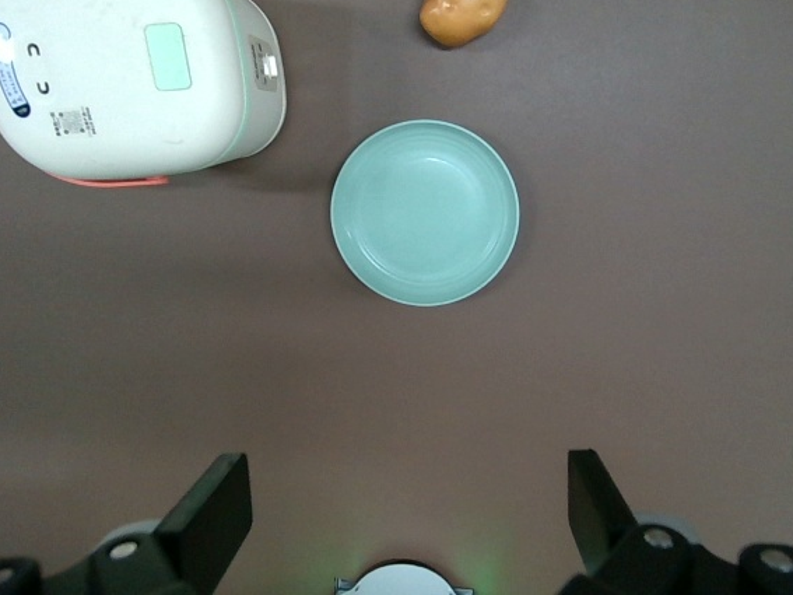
**Question:** Which half of a mirrored copy of this photo contains the cooker, right or left?
**Answer:** Right.

**Question:** Dragging the cooker to the right in the image: toward the centre or away from the centre?
**Answer:** Toward the centre.

